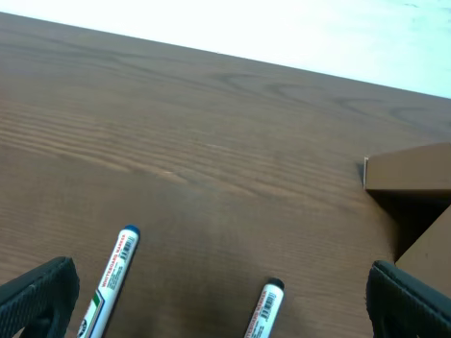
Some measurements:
How much farther forward along the gripper's pointing direction is the marker at (109,286) than the fingertips? A rough figure will do.
Answer: 88 mm more.
Relative to my fingertips, how far to the side is the marker at (109,286)? A rough figure will do.
Answer: My estimate is 77 mm to the left.
How much do I need to move up or down, in my own frame, to center the gripper on the marker at (109,286)? A rough figure will do.
Answer: Moving 100 mm down aligns it.
